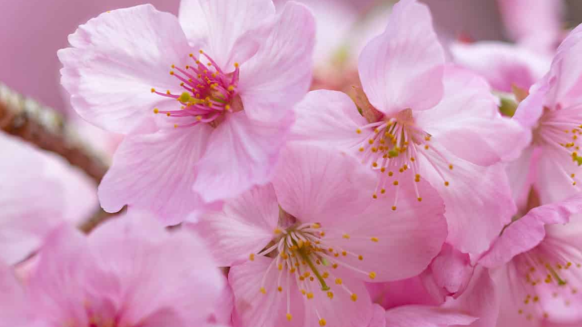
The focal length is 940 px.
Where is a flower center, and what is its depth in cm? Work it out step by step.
Pixel: (310, 263)
Edges: (249, 256), (376, 274)
Size in the image = sqrt((376 - 249)**2 + (274 - 256)**2) = 128 px
Actual size ~ 1.6 cm
Depth = focal length * actual size / size in the image = 940 * 1.6 / 128 = 11.8 cm
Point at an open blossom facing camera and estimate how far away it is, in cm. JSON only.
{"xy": [192, 84], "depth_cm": 12.1}
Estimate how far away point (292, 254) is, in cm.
11.8
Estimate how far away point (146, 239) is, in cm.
10.0
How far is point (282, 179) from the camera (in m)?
0.111
